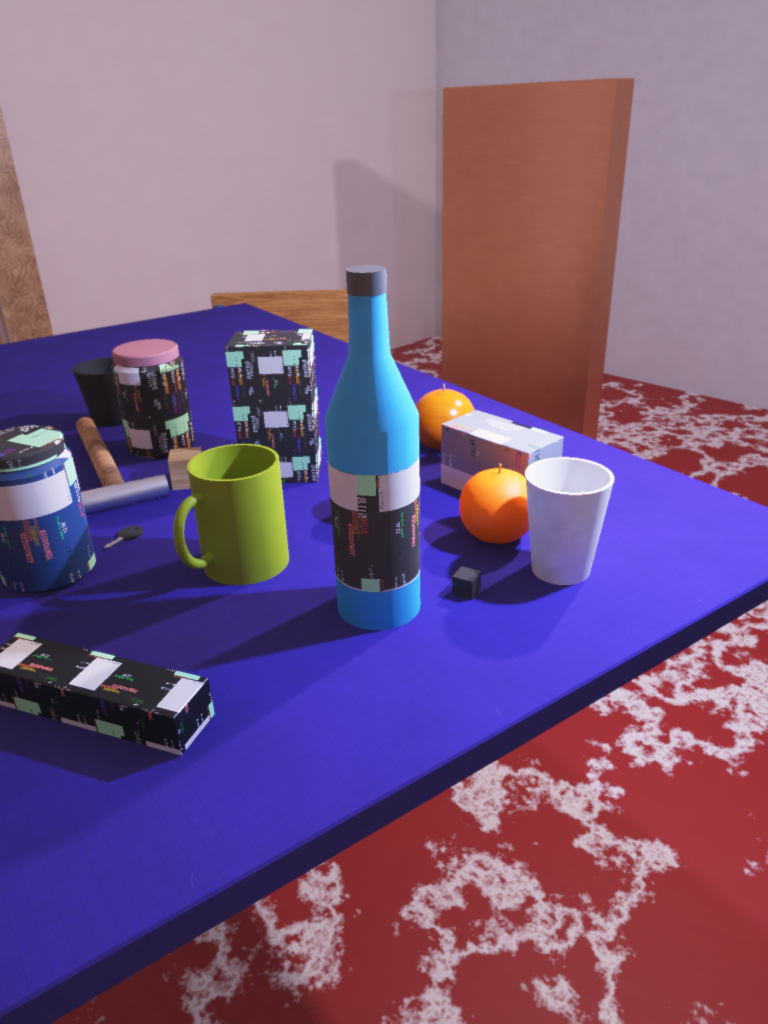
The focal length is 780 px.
Prompt: depth check: the cup seen at (565, 516) vs the box seen at (277, 398), which is farther
Response: the box

Prompt: is the camera less than 50 centimeters away from the hammer seen at (111, 477)
Write 1 for yes and 0 for no.
Response: 0

Prompt: How far is the bottle seen at (373, 469) from me, looking through this camera (cm)?
Response: about 61 centimeters

Prompt: Compute the depth of the point at (736, 231) in camera coordinates. (Unit: cm)
Response: about 341 centimeters

Prompt: What's the distance from my viewpoint to the point at (43, 261) (cm)?
Response: about 308 centimeters

